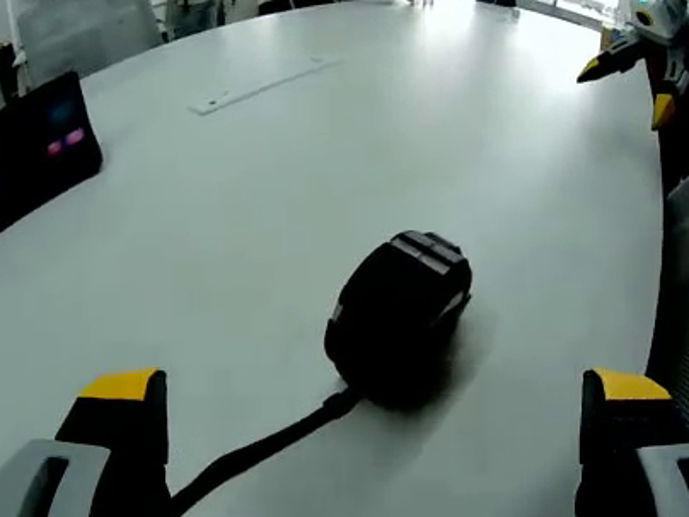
What is the depth value of the tape measure located at (399, 311)? Round it.
=> 15 centimeters
In this picture, how far from the camera is pixel (374, 222)? Round it.
=> 31 centimeters
distance camera pixel (529, 357)
Round it.
=> 22 centimeters
How do pixel (440, 132) and the table located at (362, 50) compare, which is closer to the camera?
=> Pixel (440, 132)
